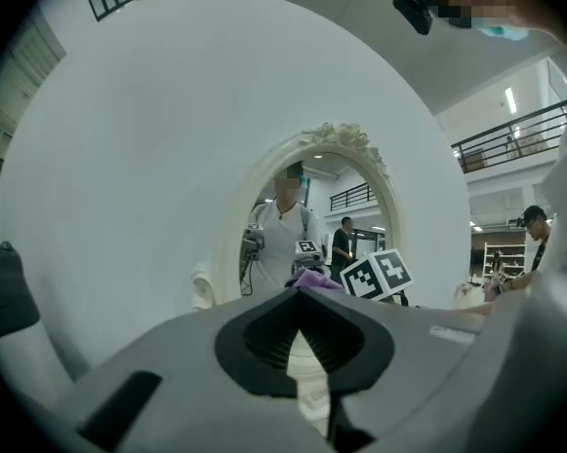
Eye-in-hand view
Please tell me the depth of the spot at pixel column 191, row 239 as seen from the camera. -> 26.3 cm
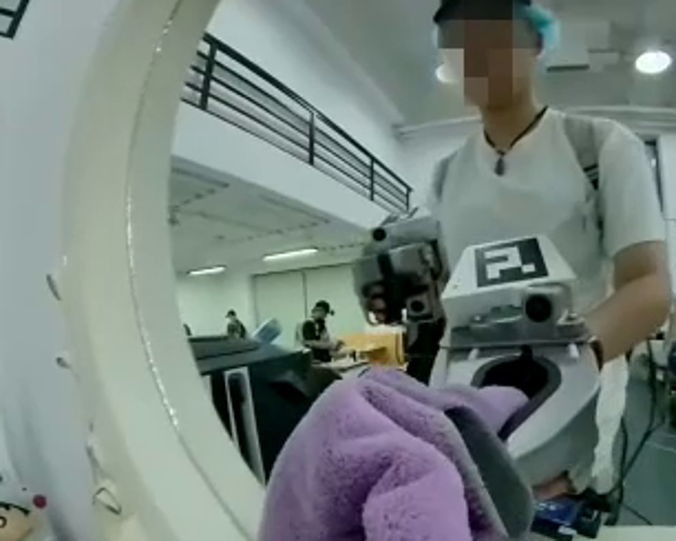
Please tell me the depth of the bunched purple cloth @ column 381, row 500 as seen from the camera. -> 7.5 cm
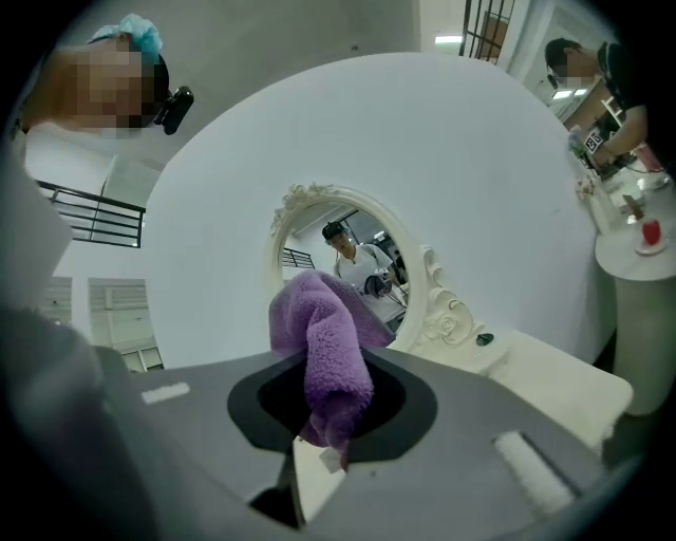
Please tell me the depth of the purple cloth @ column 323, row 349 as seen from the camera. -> 7.9 cm
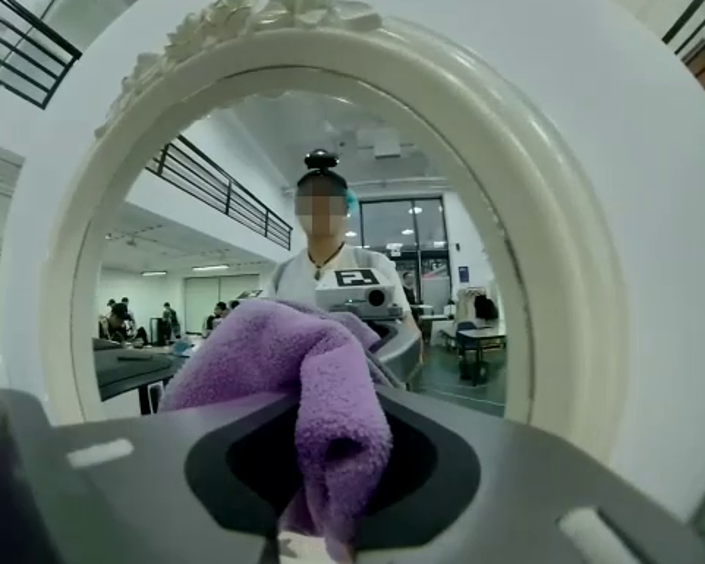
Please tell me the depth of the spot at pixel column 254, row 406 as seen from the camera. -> 7.4 cm
